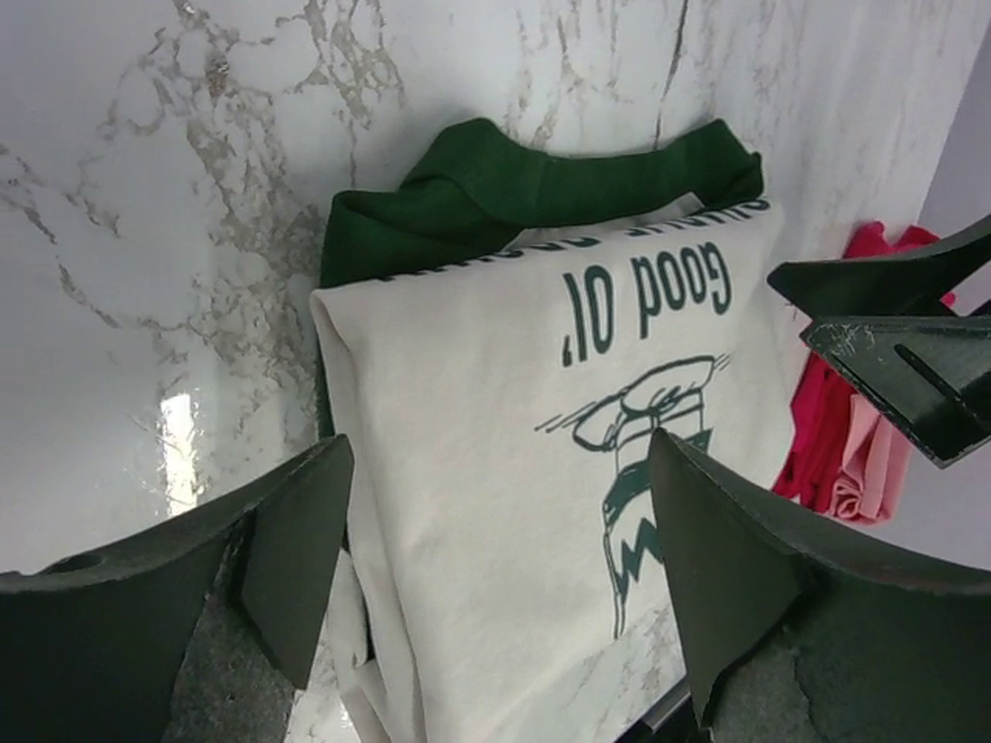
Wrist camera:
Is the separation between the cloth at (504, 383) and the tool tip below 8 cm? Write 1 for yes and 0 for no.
1
